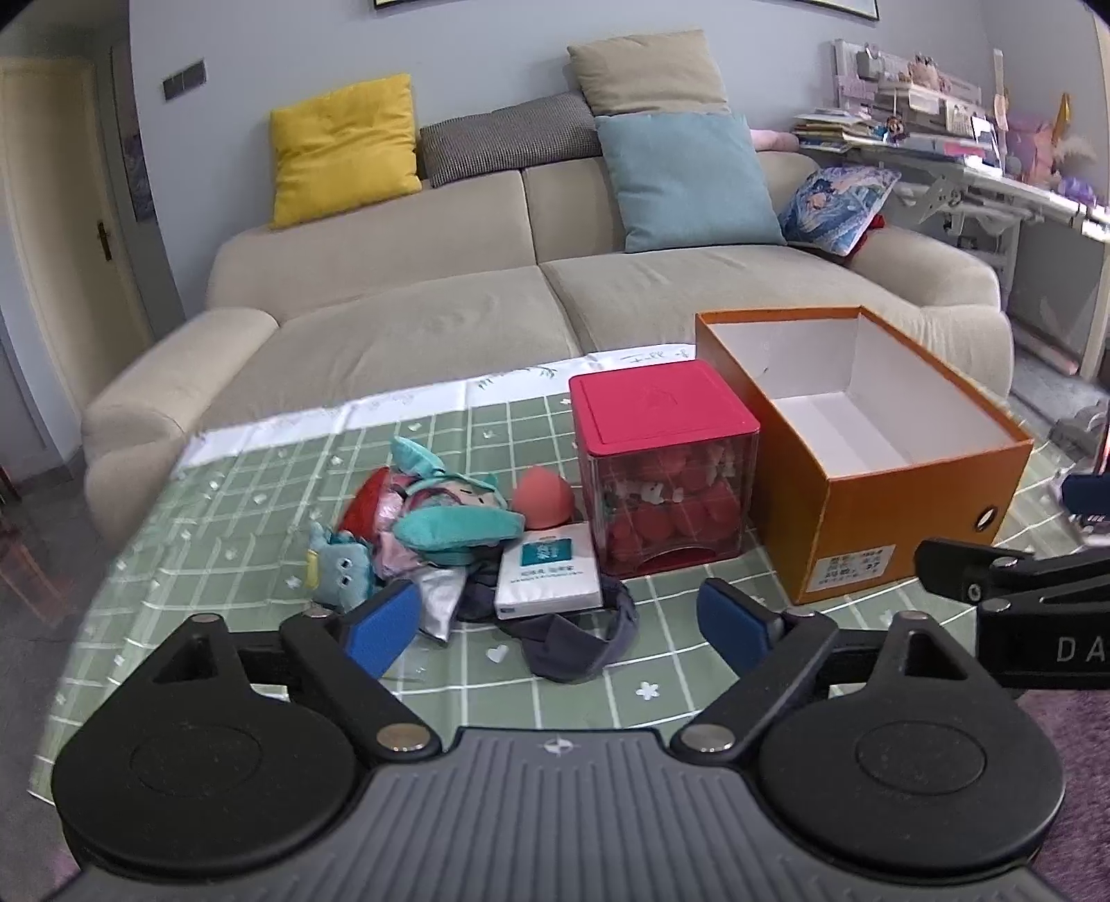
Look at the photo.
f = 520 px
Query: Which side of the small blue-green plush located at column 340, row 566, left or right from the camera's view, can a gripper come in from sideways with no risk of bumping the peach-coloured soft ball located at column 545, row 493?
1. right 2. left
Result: 2
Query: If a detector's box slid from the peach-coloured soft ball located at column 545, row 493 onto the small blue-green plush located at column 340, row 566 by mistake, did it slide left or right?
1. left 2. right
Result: 1
